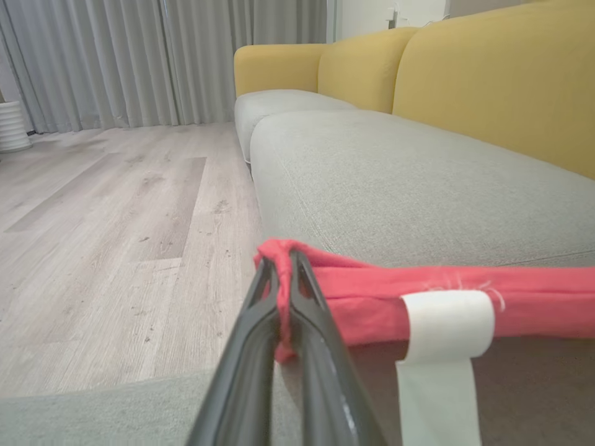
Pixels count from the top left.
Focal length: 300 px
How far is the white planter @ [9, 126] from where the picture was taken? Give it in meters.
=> The camera is 2.178 m from the white planter @ [9, 126].
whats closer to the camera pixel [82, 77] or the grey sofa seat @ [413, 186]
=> It's the grey sofa seat @ [413, 186].
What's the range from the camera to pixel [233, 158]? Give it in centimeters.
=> Estimated at 196.1 cm.
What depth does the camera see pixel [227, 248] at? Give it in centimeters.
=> The camera is 99.2 cm from pixel [227, 248].
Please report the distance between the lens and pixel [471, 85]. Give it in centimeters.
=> Somewhere near 89.2 cm.
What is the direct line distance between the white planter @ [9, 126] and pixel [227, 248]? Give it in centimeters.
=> Roughly 245.0 cm in a straight line.
